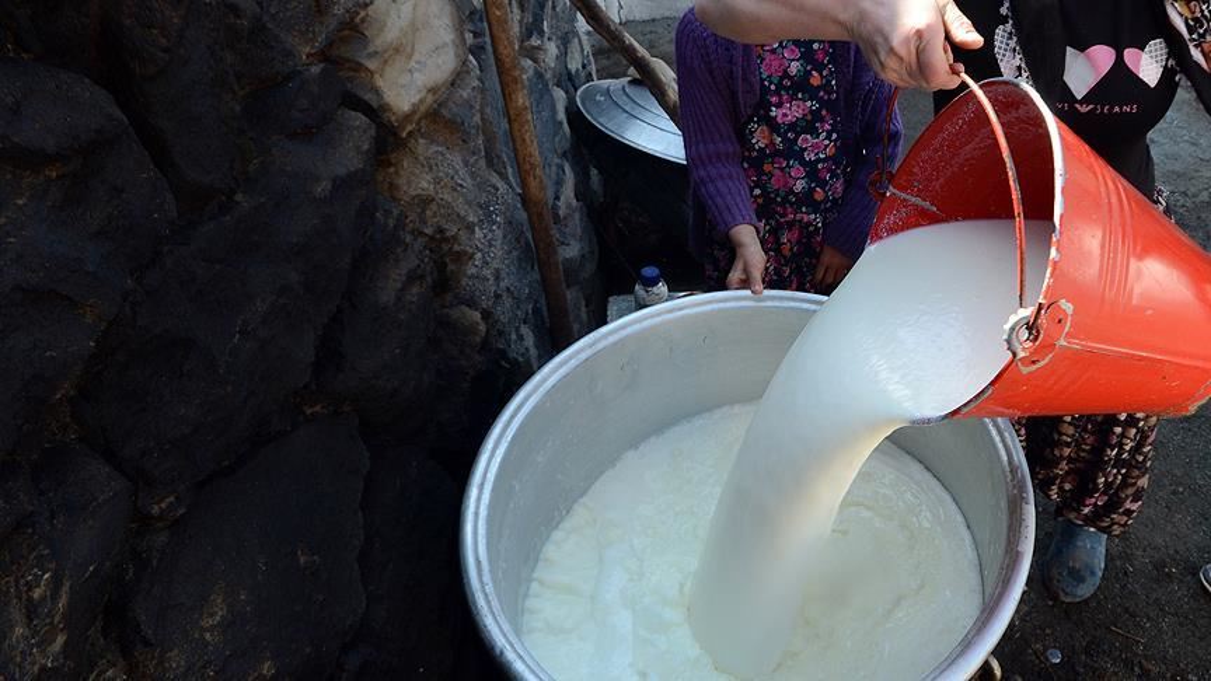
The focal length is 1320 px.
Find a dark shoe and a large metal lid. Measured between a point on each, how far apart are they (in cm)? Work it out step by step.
Dark shoe: at (1074, 562), depth ≈ 288.1 cm
Large metal lid: at (631, 117), depth ≈ 355.8 cm
Difference in the image plane ≈ 144.4 cm
Depth difference = 355.8 - 288.1 = 67.7 cm
Straight-line distance = √(difference in the image plane² + depth difference²) = √(144.4² + 67.7²) = 159.5 cm
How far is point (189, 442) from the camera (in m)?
1.87
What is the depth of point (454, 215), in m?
2.43
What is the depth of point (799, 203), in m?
2.79
